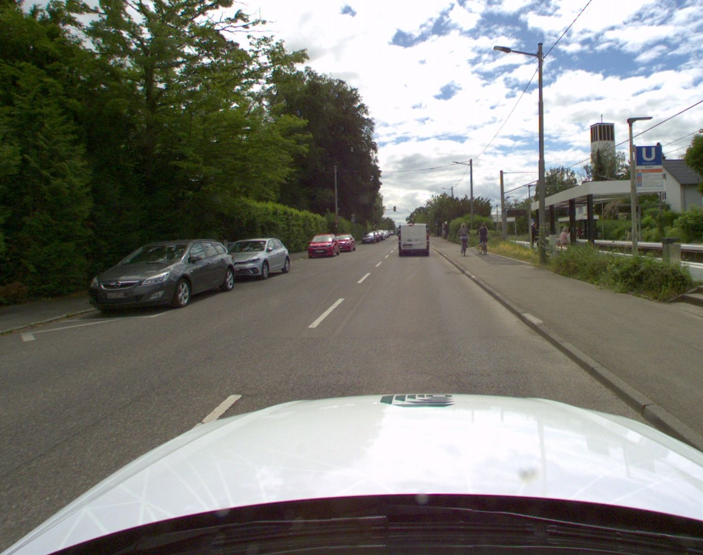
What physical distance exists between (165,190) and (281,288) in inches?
313

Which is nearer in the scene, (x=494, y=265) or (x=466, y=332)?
(x=466, y=332)

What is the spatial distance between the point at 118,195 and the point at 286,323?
956 centimetres

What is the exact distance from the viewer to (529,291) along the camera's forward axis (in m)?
10.0

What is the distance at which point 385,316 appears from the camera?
26.5ft

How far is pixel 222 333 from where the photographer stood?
24.4 ft

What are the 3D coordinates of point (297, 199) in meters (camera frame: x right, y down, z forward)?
(-6.60, -10.04, 57.36)

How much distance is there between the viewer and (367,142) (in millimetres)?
65357

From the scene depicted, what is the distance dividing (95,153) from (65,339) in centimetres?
927

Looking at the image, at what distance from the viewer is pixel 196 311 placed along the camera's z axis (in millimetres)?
9924

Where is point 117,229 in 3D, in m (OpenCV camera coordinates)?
(-6.79, -1.49, 14.00)

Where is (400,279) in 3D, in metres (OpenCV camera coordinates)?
(1.66, 0.04, 14.28)

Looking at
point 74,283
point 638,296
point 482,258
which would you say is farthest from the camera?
point 482,258

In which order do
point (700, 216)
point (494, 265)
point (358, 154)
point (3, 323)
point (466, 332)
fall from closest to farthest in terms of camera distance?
point (466, 332) < point (3, 323) < point (494, 265) < point (700, 216) < point (358, 154)

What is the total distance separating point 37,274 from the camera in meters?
12.1

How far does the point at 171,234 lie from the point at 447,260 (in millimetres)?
12652

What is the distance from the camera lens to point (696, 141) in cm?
3922

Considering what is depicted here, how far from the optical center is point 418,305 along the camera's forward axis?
9.21 metres

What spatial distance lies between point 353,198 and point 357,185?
27.2ft

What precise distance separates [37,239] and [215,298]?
179 inches

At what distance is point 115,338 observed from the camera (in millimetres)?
7698

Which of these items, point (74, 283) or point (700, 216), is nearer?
point (74, 283)
